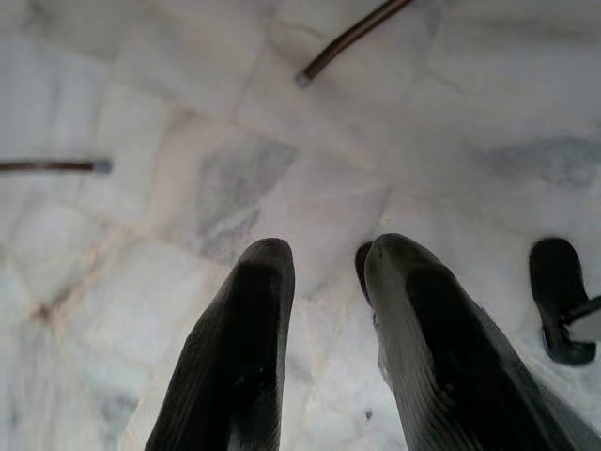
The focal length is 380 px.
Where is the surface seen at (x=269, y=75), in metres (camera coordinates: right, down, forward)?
(-0.063, -0.272, 0.693)

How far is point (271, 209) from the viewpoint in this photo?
2.238 ft

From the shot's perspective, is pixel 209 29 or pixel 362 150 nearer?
pixel 362 150

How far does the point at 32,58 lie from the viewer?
2.795ft

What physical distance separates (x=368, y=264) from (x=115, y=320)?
0.748m

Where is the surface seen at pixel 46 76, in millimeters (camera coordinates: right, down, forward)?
(-567, -331, 845)

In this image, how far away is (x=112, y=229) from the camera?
0.744 metres

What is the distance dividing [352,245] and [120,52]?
2.126 feet

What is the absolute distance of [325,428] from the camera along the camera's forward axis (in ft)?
2.176

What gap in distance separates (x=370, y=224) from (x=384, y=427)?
13.49 inches

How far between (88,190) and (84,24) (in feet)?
1.245

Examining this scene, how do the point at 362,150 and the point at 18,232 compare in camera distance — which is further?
the point at 18,232

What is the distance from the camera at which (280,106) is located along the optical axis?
68.4 cm

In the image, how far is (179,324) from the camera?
706 mm

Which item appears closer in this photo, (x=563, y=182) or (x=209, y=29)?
(x=563, y=182)

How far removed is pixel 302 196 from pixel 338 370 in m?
0.304

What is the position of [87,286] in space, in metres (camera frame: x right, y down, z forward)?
(-0.419, 0.115, 0.746)

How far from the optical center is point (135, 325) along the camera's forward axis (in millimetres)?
721

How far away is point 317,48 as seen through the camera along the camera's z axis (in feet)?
2.221

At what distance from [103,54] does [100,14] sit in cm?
9.2

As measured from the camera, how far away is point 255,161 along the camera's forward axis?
0.689m
